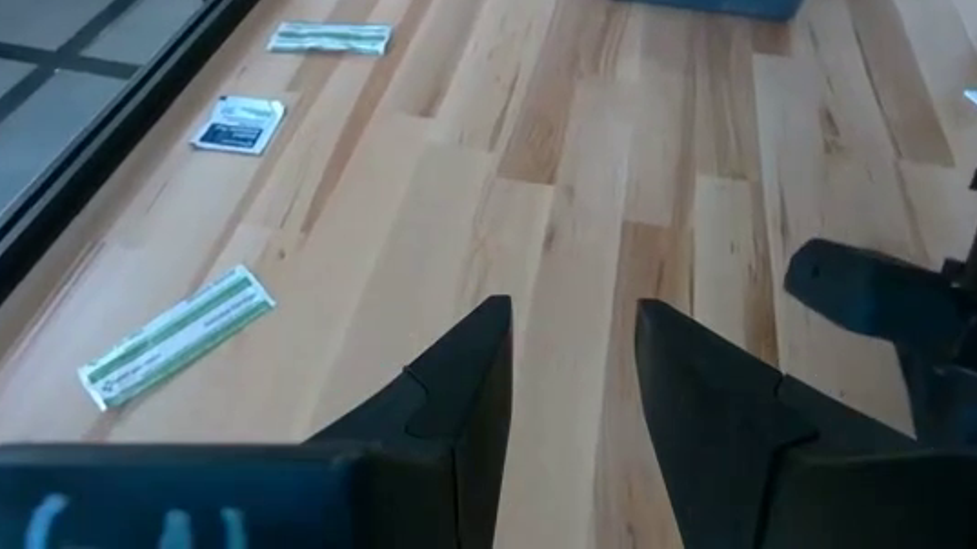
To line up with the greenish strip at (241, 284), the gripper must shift left.
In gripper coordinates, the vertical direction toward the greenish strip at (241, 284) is down.
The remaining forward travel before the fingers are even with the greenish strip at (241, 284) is 7.8 inches.
